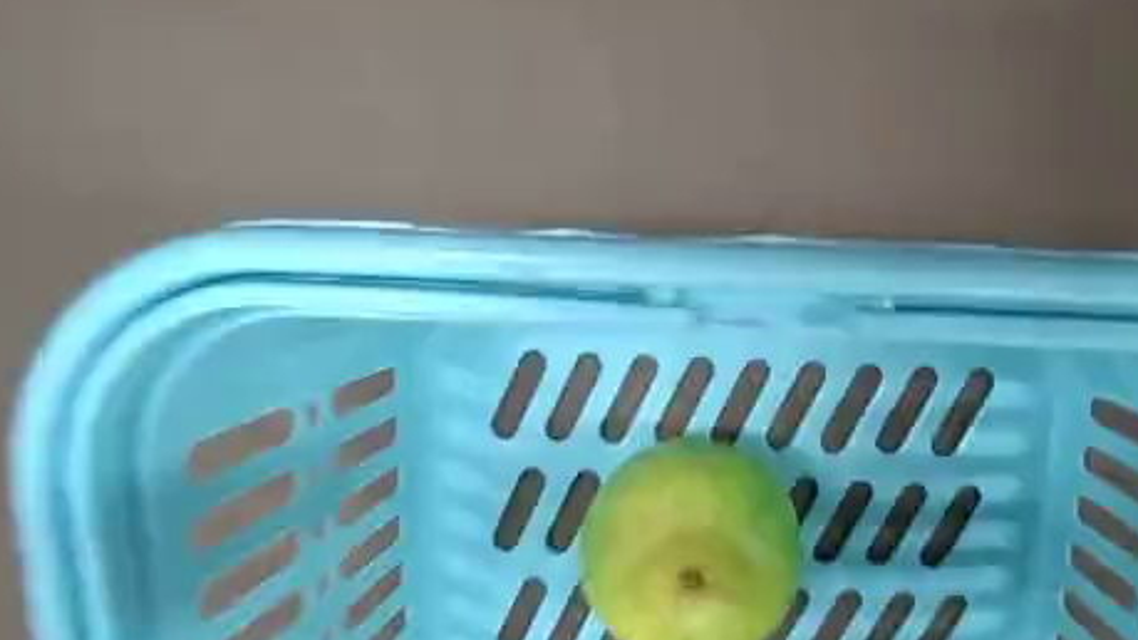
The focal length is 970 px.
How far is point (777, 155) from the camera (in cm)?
35.5
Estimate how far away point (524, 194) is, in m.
0.36
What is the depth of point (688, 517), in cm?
32.7
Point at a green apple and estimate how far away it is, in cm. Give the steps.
Position in the image: (690, 549)
Edge pixels: (581, 551), (802, 551)
Span in pixels = 802 − 581 = 221 px
Real span ≈ 7.8 cm
Depth = focal length × real span ÷ span in pixels = 970 × 7.8 ÷ 221 = 34.2 cm
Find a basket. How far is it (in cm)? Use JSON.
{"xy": [697, 269], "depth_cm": 19.3}
